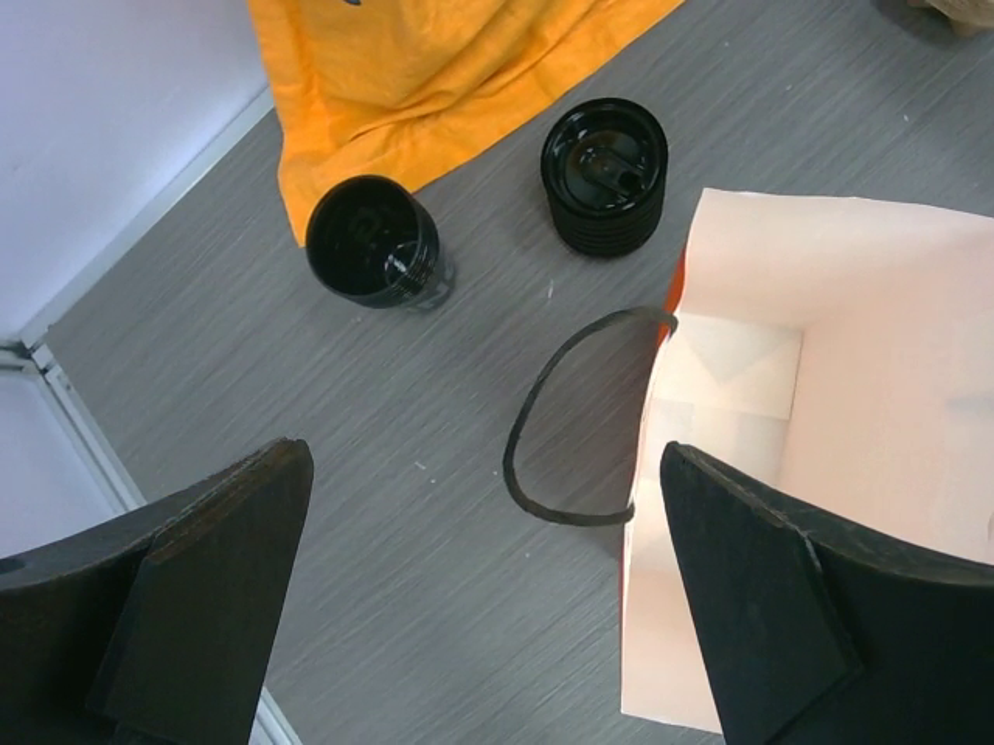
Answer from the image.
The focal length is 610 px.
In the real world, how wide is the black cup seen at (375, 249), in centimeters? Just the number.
9.5

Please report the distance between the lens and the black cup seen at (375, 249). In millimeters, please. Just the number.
501

